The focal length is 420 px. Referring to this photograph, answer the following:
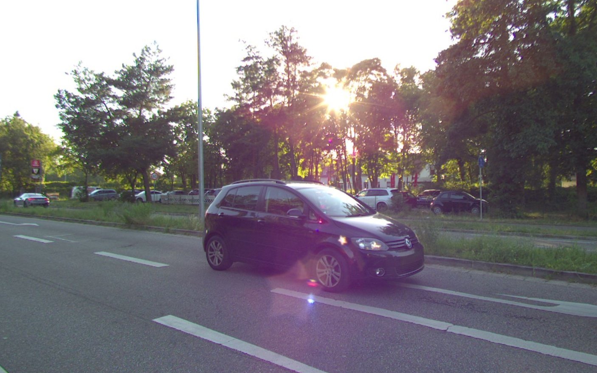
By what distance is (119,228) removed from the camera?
1636cm

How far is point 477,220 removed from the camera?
21876 millimetres

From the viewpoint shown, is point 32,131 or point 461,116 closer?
point 461,116

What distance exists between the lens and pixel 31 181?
62.9 m

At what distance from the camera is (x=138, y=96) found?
38.4 meters

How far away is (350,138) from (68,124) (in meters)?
26.4

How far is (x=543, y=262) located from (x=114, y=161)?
37.2 metres

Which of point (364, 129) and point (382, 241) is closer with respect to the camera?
point (382, 241)

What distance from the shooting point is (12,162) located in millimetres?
68971

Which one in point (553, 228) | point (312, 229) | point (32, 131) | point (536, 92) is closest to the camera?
point (312, 229)

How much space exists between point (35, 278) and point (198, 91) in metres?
8.49

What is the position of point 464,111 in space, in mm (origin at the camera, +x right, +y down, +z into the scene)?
(10157, -4431, 25338)

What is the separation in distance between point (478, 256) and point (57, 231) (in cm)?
1461

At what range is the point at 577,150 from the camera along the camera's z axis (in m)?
19.8

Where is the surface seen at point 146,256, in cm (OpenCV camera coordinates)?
(-332, 150, 950)

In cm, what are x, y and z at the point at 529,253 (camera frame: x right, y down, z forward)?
(412, 116, 736)

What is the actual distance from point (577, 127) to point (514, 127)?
13.1ft

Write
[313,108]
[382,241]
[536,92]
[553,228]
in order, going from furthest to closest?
[313,108] > [536,92] > [553,228] > [382,241]

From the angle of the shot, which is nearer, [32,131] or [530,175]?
[530,175]

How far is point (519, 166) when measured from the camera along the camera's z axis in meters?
22.9

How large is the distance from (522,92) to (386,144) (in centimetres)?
2364

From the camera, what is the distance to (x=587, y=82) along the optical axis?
1858 centimetres

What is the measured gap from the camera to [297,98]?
46485mm
